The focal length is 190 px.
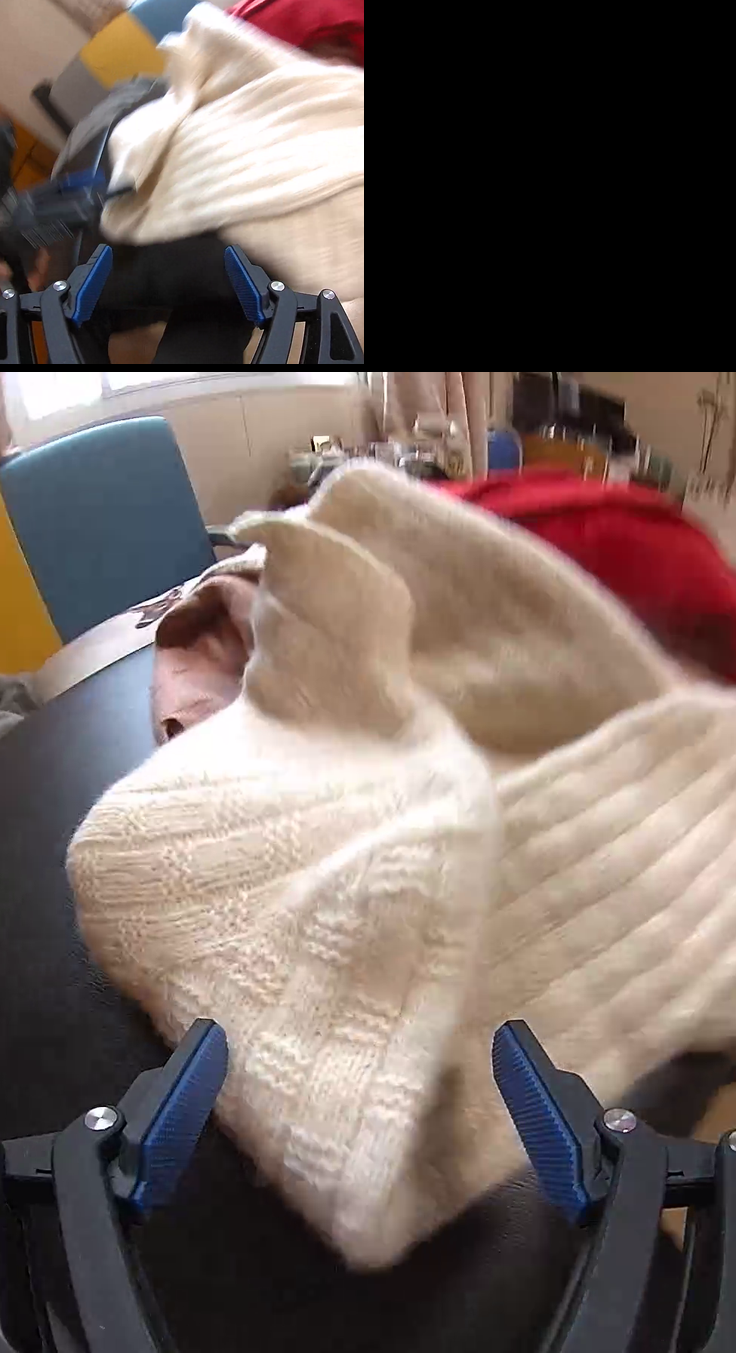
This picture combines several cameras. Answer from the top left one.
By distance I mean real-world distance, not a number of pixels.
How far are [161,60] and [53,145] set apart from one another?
1.311 m

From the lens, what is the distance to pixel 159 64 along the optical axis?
0.951 meters

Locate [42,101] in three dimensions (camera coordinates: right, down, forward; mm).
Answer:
(-1083, -665, 1103)

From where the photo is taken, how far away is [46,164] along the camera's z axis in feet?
4.416

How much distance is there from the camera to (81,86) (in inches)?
40.66

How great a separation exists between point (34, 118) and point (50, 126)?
0.195 m

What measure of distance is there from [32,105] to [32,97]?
8.7 cm

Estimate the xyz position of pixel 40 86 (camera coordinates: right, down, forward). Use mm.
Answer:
(-1069, -761, 1026)

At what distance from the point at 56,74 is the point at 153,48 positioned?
2.785 feet

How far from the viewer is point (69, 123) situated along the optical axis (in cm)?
121.8

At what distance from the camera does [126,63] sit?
944 millimetres

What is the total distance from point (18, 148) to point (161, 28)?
4.620 ft

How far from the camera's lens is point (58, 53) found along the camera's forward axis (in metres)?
0.950

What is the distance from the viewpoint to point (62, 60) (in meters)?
1.006

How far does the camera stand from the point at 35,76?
1.022m

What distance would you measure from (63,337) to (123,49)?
4.019 feet

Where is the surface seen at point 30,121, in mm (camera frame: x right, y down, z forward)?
(-1416, -602, 1298)

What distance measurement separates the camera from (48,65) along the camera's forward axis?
995mm
